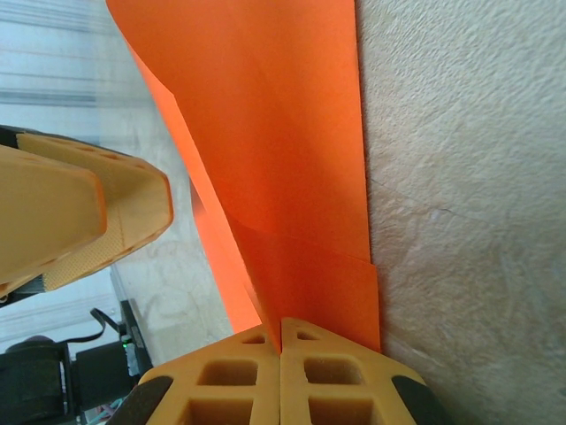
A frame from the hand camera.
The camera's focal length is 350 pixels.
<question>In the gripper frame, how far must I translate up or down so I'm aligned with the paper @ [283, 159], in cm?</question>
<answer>For the arm to point straight at the paper @ [283, 159], its up/down shift in gripper coordinates is 4.6 cm up.</answer>
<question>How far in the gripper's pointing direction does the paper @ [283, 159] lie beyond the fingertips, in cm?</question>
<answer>Only counting the approach direction, the paper @ [283, 159] is forward of the fingertip plane by 1.1 cm.</answer>
